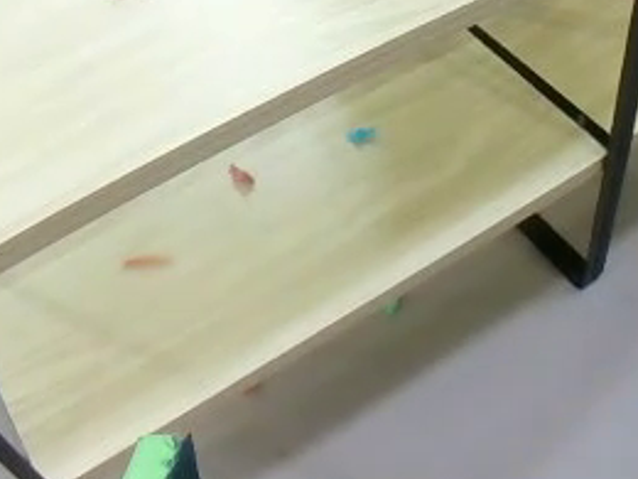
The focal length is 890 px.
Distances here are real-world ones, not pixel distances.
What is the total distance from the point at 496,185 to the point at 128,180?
10.63 inches

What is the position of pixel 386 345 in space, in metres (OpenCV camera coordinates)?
(0.051, 0.080, 0.674)

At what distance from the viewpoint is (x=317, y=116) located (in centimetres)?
60.3

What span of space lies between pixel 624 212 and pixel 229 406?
1.180 ft

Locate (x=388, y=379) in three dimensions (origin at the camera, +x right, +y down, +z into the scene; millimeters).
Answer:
(51, 104, 655)

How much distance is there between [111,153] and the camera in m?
0.36

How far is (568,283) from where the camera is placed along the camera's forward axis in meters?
0.68

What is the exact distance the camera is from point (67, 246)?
56.4cm

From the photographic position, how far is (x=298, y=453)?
63.2cm

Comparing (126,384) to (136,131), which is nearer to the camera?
(136,131)

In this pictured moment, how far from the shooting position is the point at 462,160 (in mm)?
564

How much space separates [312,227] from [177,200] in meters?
0.09

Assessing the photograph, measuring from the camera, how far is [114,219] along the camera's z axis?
57.3 cm

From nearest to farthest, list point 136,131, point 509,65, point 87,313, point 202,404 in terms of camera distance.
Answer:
1. point 136,131
2. point 202,404
3. point 87,313
4. point 509,65

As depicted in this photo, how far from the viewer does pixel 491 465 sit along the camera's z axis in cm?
60.4

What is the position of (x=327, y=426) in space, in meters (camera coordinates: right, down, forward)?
(0.005, 0.136, 0.640)

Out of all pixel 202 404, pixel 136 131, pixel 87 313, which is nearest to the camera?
pixel 136 131

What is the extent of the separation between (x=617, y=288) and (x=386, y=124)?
23.8 centimetres

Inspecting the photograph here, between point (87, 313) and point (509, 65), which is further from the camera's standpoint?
point (509, 65)

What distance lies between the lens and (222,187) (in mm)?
577

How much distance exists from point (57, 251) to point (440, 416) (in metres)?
0.29

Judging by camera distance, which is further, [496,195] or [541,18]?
[541,18]

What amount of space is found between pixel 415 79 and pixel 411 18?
0.23 m
